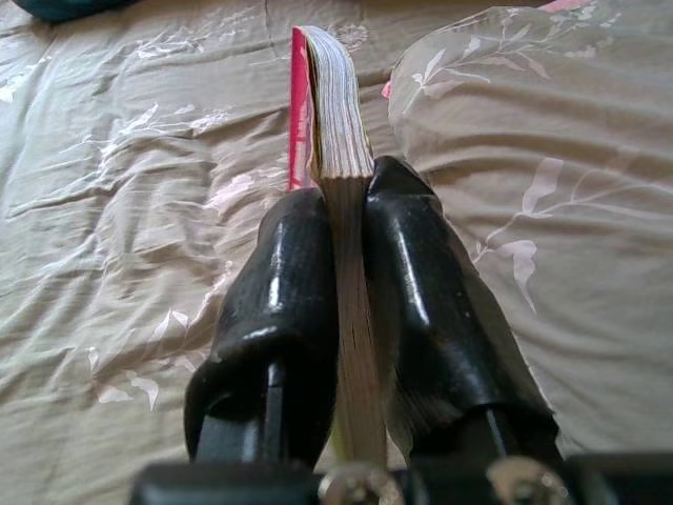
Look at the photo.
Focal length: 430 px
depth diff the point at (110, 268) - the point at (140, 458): 13 centimeters
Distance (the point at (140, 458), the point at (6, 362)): 19 centimeters
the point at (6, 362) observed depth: 43 centimeters
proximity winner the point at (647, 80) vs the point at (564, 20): the point at (647, 80)
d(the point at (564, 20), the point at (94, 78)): 74 centimeters
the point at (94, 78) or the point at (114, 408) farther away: the point at (94, 78)
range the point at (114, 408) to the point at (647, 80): 58 centimeters
